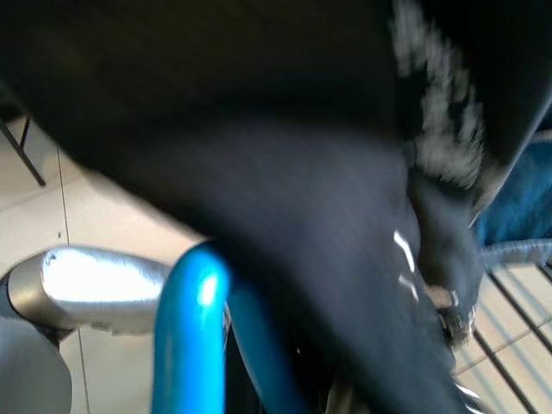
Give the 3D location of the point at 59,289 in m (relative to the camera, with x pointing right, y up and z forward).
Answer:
(-0.214, -0.087, 0.344)

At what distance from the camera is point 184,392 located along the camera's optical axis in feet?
0.18

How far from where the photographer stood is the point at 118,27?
0.07 m

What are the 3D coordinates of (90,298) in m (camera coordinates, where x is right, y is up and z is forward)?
(-0.191, -0.101, 0.360)

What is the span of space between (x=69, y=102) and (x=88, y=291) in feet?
1.12

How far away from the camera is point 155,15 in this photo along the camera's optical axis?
0.240 feet

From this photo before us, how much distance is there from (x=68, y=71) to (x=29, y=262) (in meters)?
0.36

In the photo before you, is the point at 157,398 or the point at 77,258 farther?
the point at 77,258

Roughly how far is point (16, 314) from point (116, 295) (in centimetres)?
8.8

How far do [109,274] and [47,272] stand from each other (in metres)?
0.06

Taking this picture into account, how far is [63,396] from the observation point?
12.27 inches

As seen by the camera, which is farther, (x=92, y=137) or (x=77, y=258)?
(x=77, y=258)

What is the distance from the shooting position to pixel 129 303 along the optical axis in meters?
0.39

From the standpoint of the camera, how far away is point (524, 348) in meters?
0.80

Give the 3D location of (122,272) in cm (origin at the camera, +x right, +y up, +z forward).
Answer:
(-17.2, -8.0, 39.1)

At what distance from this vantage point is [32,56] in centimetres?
7.1

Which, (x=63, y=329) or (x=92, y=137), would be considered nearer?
(x=92, y=137)

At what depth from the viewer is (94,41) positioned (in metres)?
0.07

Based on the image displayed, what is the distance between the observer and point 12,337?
28.7 cm

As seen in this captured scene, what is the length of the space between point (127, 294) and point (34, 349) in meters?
0.10
